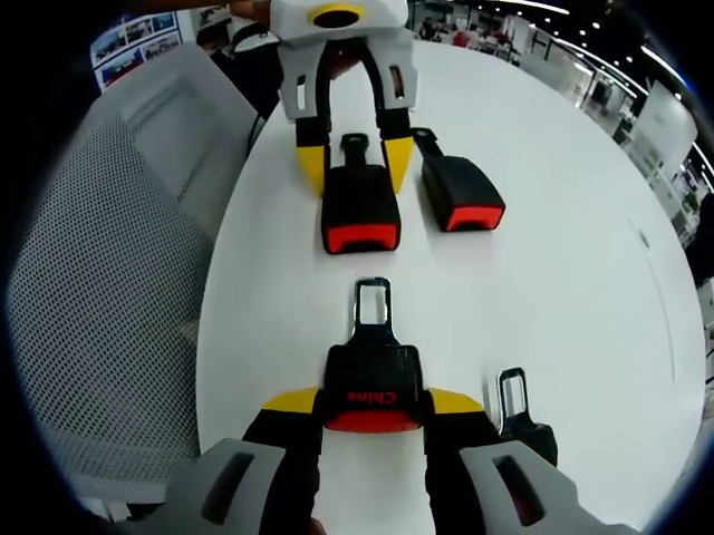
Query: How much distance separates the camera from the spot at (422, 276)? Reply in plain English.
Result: From the lens, the spot at (422, 276) is about 161 mm away.
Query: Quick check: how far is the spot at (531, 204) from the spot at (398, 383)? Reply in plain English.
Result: The spot at (531, 204) and the spot at (398, 383) are 222 mm apart.
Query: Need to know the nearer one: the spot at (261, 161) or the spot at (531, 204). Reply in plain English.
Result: Of the spot at (261, 161) and the spot at (531, 204), the shallower in depth is the spot at (531, 204).
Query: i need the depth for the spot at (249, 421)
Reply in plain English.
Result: The spot at (249, 421) lies at roughly 119 mm from the camera.
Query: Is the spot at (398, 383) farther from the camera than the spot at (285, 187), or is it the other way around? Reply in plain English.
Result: Depth comparison of the spot at (398, 383) and the spot at (285, 187): the farther is the spot at (285, 187).
